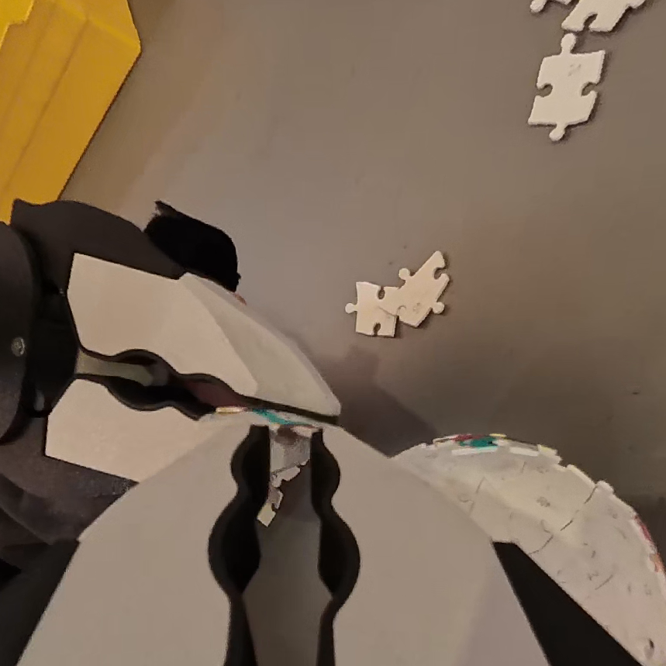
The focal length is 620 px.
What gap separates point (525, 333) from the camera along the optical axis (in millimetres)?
296

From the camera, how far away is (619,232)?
28.0 centimetres

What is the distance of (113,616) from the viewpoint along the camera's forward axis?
72mm

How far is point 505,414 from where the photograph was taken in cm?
29.3

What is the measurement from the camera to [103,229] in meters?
0.189

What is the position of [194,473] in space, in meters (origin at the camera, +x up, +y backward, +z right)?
(-0.025, -0.105, -0.024)

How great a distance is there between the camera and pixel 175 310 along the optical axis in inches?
6.85

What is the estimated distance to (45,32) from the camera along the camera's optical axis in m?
0.532

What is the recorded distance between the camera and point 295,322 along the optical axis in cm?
39.8

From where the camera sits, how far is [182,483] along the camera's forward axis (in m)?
0.101
